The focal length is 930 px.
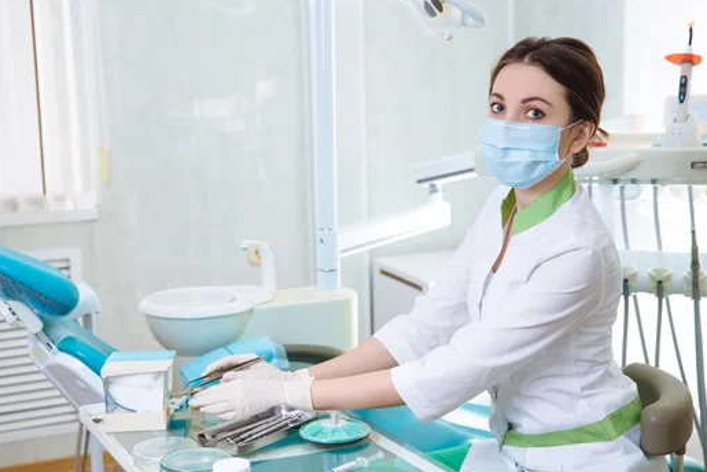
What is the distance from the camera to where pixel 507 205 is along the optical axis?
5.54 feet

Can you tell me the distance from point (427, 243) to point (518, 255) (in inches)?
82.8

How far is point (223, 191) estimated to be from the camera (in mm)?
3330

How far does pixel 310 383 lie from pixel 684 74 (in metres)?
1.28

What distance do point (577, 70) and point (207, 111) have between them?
195 cm

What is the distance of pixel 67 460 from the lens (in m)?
3.25

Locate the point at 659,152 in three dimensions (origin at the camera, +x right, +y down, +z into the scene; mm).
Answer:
(718, -195, 2188)

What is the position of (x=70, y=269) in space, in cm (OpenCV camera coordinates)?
(-97, 12, 315)

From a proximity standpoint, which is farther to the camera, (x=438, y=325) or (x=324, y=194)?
(x=324, y=194)

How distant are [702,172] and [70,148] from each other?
6.61 feet

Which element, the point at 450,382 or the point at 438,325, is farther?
the point at 438,325

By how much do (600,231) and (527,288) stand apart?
6.4 inches

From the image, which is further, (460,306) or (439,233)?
(439,233)

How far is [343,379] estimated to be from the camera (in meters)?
1.55

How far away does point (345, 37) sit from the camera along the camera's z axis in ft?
11.2

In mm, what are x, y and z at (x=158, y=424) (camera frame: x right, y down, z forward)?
(-326, 315, 1543)

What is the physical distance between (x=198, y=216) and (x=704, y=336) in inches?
67.8

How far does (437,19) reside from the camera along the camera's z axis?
221 centimetres

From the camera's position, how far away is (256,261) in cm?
338

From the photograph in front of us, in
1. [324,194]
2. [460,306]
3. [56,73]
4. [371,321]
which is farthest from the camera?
[371,321]

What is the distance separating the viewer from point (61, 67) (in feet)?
10.1

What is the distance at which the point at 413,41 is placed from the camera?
3542 mm

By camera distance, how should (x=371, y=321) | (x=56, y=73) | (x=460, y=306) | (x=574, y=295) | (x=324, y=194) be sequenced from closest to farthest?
(x=574, y=295) → (x=460, y=306) → (x=324, y=194) → (x=56, y=73) → (x=371, y=321)
